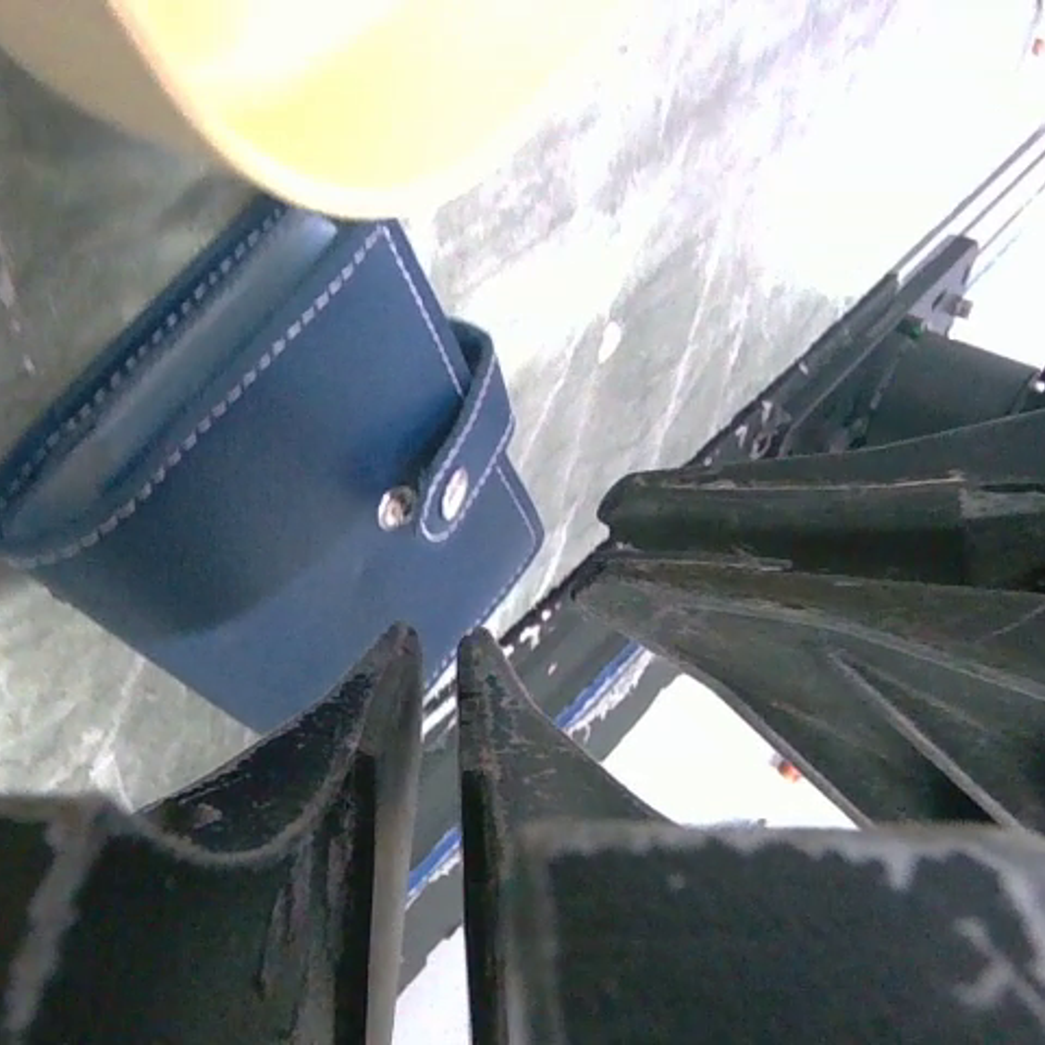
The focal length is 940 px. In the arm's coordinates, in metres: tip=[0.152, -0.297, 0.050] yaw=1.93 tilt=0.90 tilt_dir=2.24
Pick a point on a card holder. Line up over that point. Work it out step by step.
Card holder: at (255, 480)
Where the gripper would land: (309, 560)
Offset right in the image ≈ -0.007 m
Offset up in the image ≈ 0.020 m
Image right, in the arm's axes = (cos(yaw), sin(yaw)) = (cos(1.93), sin(1.93)) = (-0.352, 0.936)
Image up, in the arm's axes = (-sin(yaw), cos(yaw)) = (-0.936, -0.352)
Move = offset right × image right + offset up × image up = -0.007 × (-0.352, 0.936) + 0.020 × (-0.936, -0.352) = (-0.016, -0.014) m
Target = tip + move = (0.152, -0.297) + (-0.016, -0.014) = (0.136, -0.311) m
Distance to move = √((-0.016)² + (-0.014)²) = 0.021 m
Already lined up (within 0.02 m)? 0.021 ≥ 0.02, so no
